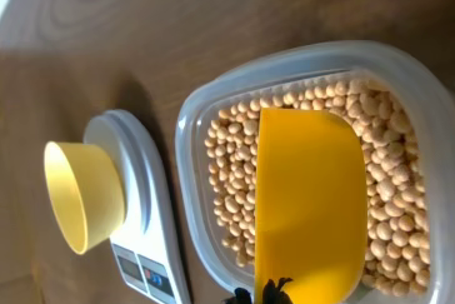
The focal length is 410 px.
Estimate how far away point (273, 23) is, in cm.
26.1
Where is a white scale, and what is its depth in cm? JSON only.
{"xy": [145, 249], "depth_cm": 44.0}
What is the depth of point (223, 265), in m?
0.239
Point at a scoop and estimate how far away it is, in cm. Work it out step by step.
Location: (313, 172)
Edge pixels: (256, 208), (365, 208)
Size in pixels = 365 - 256 = 109 px
Actual size ~ 3.3 cm
Distance from the camera = focal length * actual size / size in pixels = 410 * 3.3 / 109 = 12.4 cm
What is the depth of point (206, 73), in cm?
32.7
